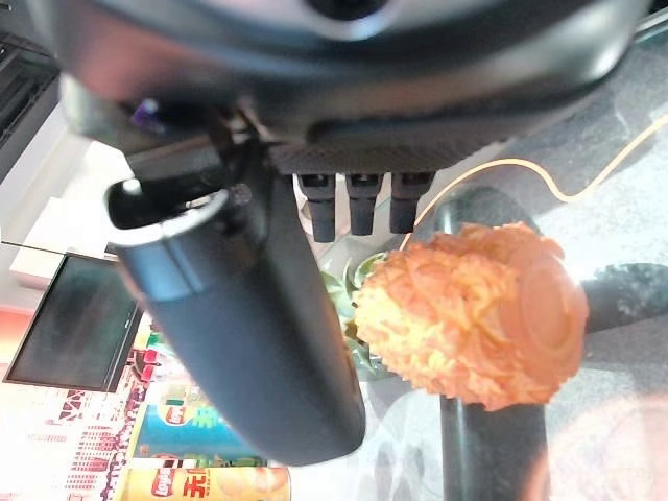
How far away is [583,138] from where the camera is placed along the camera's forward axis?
0.214 metres

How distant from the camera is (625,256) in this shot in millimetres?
176

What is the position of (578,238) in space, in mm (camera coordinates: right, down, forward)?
(159, -14, 203)

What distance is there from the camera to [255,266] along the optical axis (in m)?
0.064

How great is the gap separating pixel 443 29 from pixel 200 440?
18.52 inches

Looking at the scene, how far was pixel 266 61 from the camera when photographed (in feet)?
0.153

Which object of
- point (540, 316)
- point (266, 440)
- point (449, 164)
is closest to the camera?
point (449, 164)

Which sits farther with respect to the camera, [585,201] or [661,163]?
[585,201]

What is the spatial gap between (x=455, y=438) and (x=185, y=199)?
0.259 metres

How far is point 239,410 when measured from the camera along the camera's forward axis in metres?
0.084

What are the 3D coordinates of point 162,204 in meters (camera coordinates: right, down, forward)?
(-0.032, -0.011, 0.060)

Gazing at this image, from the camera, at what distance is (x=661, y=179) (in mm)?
168

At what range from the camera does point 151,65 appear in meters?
0.046

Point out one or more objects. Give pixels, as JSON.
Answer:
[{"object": "pineapple", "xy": [470, 313]}]

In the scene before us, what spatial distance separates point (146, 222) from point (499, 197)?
11.06 inches

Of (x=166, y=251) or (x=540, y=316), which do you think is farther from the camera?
(x=540, y=316)

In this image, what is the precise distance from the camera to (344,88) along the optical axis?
4.9 cm

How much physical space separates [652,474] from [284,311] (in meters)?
0.199
